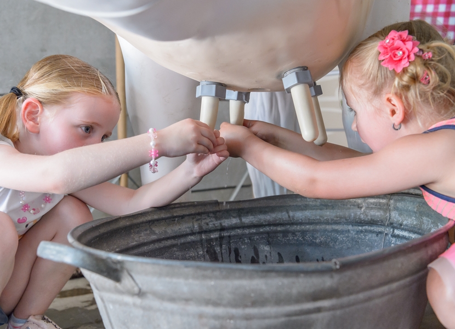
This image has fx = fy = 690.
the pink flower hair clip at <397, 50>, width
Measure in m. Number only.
0.07
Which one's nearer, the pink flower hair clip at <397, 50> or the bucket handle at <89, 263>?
bucket handle
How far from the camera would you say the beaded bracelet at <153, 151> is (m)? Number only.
1.24
